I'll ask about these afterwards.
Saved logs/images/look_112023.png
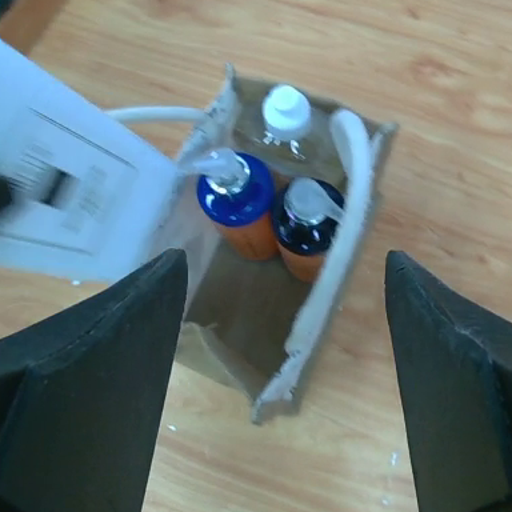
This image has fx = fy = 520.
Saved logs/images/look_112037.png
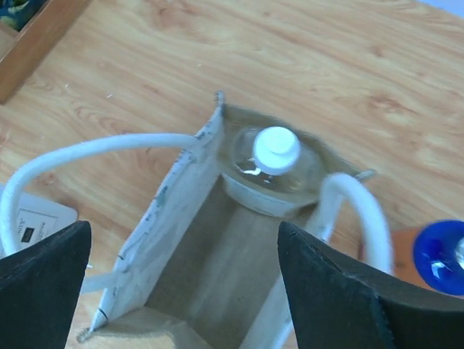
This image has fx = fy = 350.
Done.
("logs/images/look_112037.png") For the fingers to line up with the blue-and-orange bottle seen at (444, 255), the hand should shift 18.1 cm to the right.
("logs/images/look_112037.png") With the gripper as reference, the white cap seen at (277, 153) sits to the right.
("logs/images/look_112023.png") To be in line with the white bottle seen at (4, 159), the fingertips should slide 10.2 cm to the left.
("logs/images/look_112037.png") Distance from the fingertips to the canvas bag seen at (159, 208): 13.4 cm.
